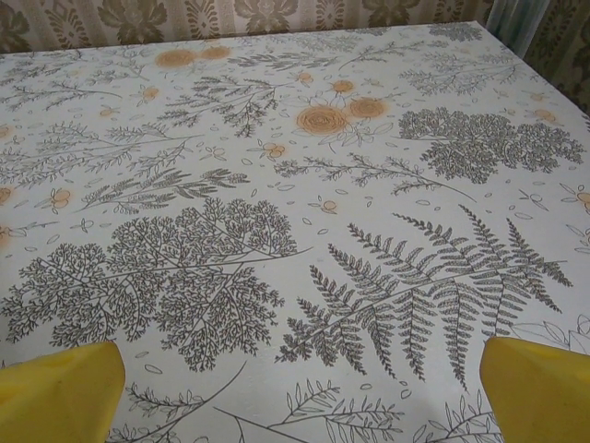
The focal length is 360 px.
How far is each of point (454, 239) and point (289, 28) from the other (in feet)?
1.057

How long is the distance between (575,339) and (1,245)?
30.9 centimetres

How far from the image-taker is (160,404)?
0.494ft

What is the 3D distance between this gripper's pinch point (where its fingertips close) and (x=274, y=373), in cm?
7.4

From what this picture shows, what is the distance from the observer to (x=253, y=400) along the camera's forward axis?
0.152m

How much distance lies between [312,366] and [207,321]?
0.181 ft

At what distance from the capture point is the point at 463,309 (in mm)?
178

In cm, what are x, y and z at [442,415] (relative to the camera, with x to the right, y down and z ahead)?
(6.0, 8.0, 14.7)

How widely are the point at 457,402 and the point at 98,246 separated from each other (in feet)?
0.659

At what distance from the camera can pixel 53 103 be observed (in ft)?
1.011

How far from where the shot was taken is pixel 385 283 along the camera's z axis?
0.188 metres

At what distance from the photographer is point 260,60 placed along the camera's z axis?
35.5 centimetres

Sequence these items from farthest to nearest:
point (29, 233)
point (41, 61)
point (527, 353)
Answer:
point (41, 61)
point (29, 233)
point (527, 353)

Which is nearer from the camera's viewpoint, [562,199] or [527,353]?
[527,353]

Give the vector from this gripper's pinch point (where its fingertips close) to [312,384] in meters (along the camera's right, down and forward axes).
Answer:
(0.005, 0.035, 0.063)

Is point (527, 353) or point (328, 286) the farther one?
point (328, 286)

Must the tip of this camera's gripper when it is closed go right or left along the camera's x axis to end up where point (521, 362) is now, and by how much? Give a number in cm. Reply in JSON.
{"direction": "right", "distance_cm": 4.8}

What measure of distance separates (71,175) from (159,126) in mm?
74

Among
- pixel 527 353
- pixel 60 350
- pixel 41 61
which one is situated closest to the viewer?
pixel 527 353

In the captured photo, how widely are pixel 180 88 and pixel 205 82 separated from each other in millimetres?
23

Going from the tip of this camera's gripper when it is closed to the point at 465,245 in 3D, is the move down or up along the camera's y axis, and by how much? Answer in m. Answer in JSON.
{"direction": "up", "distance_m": 0.022}

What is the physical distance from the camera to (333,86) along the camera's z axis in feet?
1.054

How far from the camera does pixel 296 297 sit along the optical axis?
18.4 centimetres

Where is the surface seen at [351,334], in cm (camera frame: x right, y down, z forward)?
(2.6, 5.4, 17.0)

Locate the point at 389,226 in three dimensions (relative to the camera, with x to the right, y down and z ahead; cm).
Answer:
(5.4, 0.3, 21.4)

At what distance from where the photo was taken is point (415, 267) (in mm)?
195

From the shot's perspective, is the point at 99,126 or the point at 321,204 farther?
the point at 99,126
